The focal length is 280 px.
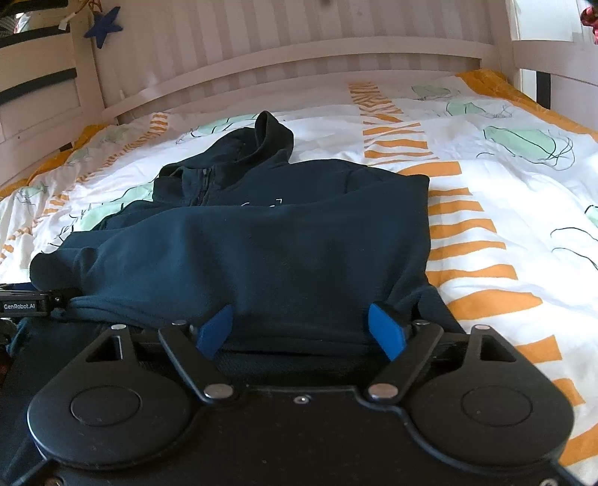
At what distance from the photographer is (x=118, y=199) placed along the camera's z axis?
0.448 metres

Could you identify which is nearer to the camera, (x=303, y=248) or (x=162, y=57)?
(x=303, y=248)

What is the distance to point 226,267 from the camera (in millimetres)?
156

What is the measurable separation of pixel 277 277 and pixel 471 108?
642mm

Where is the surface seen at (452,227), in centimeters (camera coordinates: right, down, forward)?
(11.3, -1.3, 18.9)

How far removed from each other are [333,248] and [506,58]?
1096mm

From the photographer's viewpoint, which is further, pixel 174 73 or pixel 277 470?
pixel 174 73

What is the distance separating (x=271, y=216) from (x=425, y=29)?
108.3 cm

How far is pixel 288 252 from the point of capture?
16.1 centimetres

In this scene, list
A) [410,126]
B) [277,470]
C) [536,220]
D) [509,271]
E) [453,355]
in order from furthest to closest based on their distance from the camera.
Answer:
[410,126] → [536,220] → [509,271] → [453,355] → [277,470]

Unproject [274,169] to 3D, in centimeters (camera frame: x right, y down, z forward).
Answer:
(-3.2, -8.3, 30.2)

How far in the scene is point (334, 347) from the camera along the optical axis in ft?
0.394

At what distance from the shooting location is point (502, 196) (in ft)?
0.662

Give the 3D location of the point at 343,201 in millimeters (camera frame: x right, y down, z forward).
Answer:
(27, -29, 187)

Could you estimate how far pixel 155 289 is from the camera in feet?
0.506

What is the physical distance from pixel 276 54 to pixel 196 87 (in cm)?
38.6

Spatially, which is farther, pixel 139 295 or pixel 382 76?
pixel 382 76

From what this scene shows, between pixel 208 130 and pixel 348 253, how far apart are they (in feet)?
2.252

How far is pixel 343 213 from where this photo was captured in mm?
179

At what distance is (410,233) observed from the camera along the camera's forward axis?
0.558ft

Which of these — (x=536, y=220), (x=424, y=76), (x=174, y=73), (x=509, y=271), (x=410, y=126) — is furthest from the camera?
(x=174, y=73)

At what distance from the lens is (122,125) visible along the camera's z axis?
3.319 ft

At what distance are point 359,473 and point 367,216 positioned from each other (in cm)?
15.6
